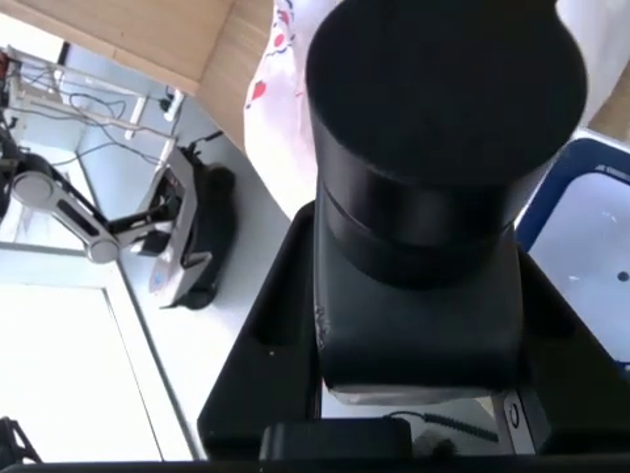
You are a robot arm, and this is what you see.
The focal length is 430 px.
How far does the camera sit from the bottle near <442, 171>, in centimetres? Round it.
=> 5 centimetres
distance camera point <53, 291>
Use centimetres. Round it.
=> 234 centimetres
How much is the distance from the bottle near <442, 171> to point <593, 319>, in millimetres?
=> 164 millimetres
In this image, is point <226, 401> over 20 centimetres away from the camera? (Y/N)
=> N
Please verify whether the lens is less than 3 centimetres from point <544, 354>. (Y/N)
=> N
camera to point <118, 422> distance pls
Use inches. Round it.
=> 75 inches
